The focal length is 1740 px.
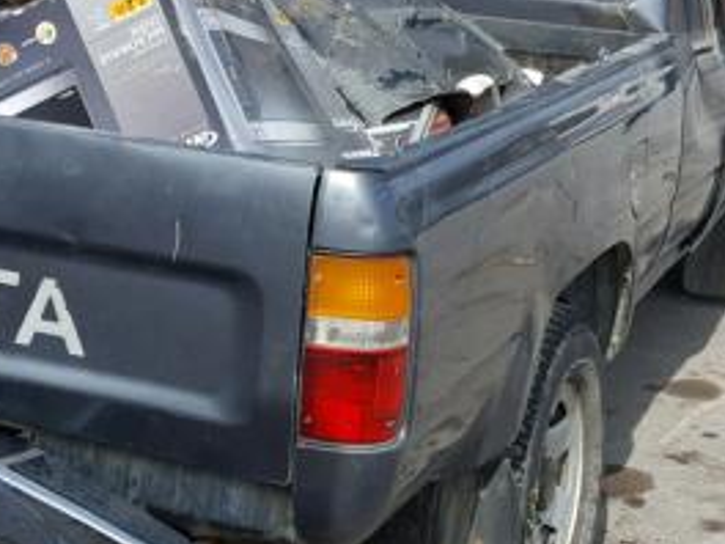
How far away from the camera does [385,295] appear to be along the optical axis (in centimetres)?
277

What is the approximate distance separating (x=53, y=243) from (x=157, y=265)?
193mm

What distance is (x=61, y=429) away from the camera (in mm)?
2983

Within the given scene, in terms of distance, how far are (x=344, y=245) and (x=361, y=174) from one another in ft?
0.39

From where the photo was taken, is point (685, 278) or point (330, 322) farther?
point (685, 278)

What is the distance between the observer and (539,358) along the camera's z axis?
367 cm

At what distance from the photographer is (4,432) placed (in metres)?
3.11

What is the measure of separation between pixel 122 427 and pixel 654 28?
2.37 meters

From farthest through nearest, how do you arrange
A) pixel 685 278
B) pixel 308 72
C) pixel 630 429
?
pixel 685 278
pixel 630 429
pixel 308 72

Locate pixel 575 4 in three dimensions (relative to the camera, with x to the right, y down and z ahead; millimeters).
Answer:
(607, -765, 4955)

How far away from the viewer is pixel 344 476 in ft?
9.27

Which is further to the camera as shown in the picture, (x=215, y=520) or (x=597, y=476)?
(x=597, y=476)

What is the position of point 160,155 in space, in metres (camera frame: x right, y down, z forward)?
(-0.33, -0.19, 2.83)

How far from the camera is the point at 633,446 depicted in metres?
5.53

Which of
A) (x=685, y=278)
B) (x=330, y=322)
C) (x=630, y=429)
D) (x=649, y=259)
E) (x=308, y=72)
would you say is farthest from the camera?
(x=685, y=278)

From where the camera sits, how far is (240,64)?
3528mm

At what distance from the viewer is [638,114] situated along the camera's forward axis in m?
4.21

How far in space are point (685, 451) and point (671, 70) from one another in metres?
1.44

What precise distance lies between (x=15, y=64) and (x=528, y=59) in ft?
6.40

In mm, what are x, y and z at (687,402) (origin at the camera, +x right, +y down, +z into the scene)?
(1109, 443, 5991)

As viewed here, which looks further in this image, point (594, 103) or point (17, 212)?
point (594, 103)

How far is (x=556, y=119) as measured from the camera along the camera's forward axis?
354 centimetres

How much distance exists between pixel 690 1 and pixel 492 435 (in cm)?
211
